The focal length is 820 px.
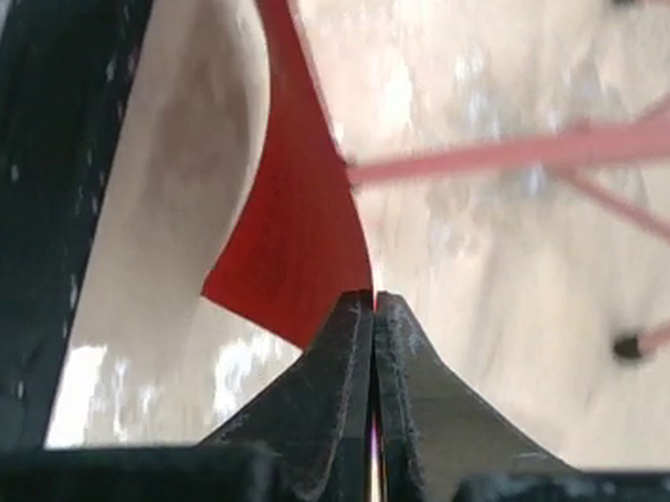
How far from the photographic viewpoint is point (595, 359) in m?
0.52

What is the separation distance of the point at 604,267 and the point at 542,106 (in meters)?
0.11

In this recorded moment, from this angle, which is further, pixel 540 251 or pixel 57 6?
pixel 540 251

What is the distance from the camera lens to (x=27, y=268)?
38.1cm

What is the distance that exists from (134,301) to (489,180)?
0.21 metres

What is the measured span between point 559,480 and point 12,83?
384 millimetres

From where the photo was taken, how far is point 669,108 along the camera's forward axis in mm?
538

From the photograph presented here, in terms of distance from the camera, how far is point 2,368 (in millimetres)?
378

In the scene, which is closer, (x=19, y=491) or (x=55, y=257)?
(x=19, y=491)

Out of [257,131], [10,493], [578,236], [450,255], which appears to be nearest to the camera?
[10,493]

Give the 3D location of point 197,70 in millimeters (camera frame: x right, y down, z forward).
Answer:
(-69, -91, 413)

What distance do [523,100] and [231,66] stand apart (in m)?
0.18

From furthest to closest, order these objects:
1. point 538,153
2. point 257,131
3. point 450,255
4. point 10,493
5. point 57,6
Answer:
point 450,255 → point 257,131 → point 57,6 → point 538,153 → point 10,493

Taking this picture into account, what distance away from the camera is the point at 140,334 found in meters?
0.41

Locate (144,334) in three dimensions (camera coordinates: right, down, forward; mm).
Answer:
(-92, 40, 406)

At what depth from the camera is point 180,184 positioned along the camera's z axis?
1.347 ft

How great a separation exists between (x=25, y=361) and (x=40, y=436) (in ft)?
0.12

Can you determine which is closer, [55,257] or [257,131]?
[55,257]

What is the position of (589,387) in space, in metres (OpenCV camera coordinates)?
(0.161, 0.086, 0.513)

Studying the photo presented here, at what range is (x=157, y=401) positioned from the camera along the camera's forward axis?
0.41 m

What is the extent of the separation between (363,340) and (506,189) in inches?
15.38

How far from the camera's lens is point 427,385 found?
96 mm

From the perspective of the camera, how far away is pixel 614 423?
1.712ft
